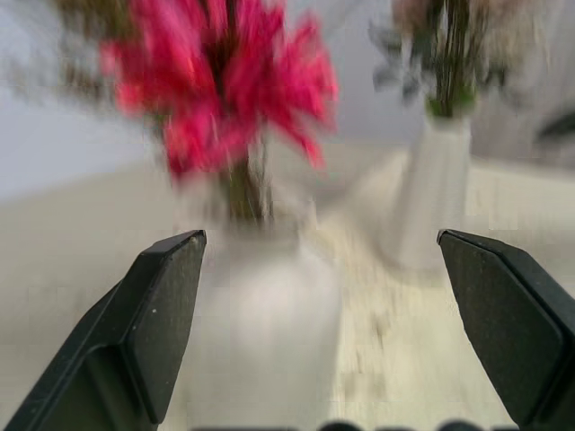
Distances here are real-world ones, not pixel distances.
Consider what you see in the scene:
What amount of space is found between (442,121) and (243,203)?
22.4 cm

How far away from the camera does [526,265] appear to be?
0.074m

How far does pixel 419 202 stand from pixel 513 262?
0.259m

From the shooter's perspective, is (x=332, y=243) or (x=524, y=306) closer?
(x=524, y=306)

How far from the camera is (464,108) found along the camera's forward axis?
29.2cm

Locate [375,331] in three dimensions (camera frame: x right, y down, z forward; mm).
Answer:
(64, 82, 256)

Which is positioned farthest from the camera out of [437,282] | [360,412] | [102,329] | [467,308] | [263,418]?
[437,282]

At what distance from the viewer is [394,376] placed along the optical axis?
0.727 ft

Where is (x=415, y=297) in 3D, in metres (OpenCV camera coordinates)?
(0.105, 0.065, 0.291)

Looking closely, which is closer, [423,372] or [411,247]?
[423,372]

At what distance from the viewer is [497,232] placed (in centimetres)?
39.1

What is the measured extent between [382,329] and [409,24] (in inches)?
10.25

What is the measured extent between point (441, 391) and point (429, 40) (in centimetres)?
27.4

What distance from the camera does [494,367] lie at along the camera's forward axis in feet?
0.255

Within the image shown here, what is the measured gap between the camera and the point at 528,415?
66 mm

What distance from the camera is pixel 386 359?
23.4 centimetres

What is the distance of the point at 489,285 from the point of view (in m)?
0.079
